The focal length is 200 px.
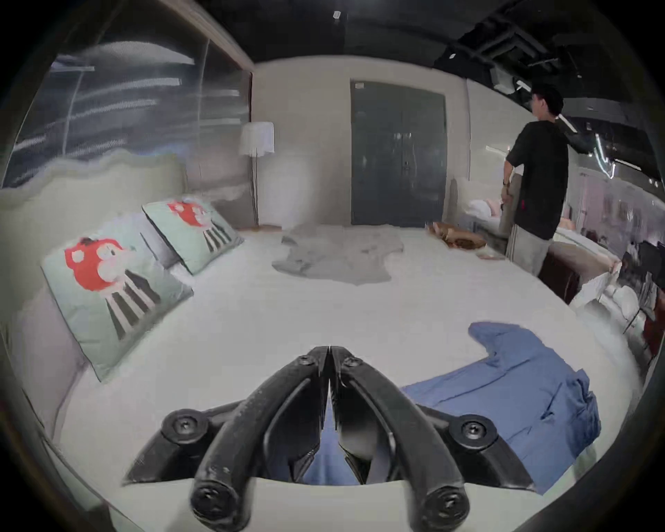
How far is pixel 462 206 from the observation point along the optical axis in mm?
2402

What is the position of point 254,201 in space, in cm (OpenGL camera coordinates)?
(-105.6, 86.0, -242.6)

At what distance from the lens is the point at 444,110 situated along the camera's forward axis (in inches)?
79.08

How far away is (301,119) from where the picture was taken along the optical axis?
7.020ft

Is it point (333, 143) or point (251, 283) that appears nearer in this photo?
point (251, 283)

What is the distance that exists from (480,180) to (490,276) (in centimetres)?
292.9

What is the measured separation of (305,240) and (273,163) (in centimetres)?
201.6

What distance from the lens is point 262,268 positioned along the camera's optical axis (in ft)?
2.295

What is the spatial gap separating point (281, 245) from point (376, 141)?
2272mm

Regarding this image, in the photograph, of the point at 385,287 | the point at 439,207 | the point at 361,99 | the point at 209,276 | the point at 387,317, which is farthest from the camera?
the point at 439,207

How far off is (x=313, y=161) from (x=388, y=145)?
1.064 metres

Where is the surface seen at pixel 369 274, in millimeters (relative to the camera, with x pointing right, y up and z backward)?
(120, -30, -641)

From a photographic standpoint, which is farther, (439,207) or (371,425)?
(439,207)

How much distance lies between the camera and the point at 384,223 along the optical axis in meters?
2.813

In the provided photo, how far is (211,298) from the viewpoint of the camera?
52.3 cm

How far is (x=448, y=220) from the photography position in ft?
8.901

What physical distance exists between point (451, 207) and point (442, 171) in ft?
1.882

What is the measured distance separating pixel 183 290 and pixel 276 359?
40.8cm

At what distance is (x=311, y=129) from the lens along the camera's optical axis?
7.230 ft

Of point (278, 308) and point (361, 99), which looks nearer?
point (278, 308)

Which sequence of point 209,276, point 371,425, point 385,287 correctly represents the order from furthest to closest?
point 209,276 > point 385,287 > point 371,425

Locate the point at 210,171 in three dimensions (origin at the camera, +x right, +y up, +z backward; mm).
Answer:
(-1134, 874, -1459)

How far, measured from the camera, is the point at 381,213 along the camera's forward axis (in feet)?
9.012
